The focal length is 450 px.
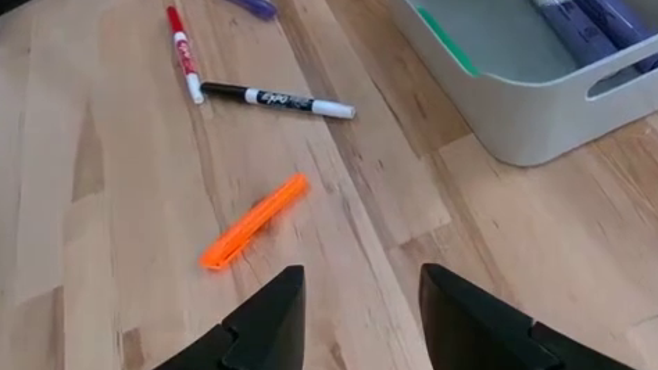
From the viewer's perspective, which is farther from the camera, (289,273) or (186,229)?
(186,229)

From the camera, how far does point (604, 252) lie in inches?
9.11

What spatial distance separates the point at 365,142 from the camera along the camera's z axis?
30.9 centimetres

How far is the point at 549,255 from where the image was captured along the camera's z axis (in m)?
0.239

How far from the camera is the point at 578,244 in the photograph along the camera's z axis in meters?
0.237

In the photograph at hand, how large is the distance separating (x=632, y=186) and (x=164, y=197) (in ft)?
0.991

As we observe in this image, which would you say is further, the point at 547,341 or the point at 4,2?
the point at 4,2

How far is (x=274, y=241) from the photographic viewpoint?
0.949 ft

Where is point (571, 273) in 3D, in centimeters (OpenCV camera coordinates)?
(12.5, 4.6, 23.1)

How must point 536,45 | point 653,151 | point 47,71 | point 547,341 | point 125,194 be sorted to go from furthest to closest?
point 47,71
point 125,194
point 536,45
point 653,151
point 547,341

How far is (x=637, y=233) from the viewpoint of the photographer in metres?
0.232

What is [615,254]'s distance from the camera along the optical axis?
0.754 ft

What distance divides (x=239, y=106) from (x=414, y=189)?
16.2cm

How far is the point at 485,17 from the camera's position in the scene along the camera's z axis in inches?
12.92

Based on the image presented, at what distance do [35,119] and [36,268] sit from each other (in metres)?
0.170

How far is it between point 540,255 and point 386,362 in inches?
3.95

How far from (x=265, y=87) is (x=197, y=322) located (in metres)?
0.188

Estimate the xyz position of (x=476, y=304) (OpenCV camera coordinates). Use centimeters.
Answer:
(2.7, 2.2, 8.0)

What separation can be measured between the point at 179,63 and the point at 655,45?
354mm

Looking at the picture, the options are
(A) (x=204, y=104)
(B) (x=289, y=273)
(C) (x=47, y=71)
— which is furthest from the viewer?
(C) (x=47, y=71)

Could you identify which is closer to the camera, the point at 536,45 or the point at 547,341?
the point at 547,341

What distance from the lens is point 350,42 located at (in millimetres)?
362

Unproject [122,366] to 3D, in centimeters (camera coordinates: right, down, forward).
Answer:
(-12.9, 11.4, 27.3)
